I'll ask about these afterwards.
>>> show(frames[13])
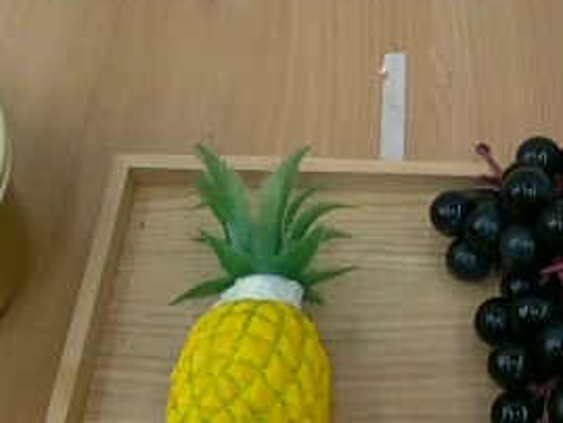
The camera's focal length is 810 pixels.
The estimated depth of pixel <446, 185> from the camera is 377 mm.
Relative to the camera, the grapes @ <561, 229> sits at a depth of 297 mm.
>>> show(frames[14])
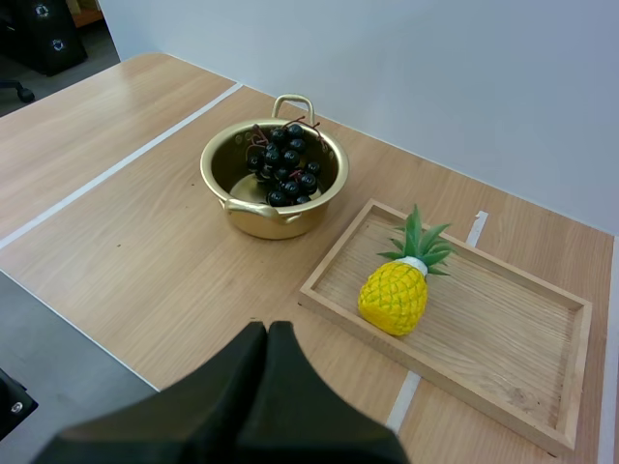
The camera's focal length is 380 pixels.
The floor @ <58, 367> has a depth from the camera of 1032 mm.
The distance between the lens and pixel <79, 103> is 587 mm.
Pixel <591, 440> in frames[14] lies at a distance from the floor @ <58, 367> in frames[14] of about 1203 mm.
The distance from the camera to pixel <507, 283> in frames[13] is 328 mm.
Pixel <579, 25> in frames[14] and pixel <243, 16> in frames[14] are 435 mm apart.
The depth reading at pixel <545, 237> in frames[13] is 302 mm.
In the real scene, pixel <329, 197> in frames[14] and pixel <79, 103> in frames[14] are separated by 466 mm, point to point.
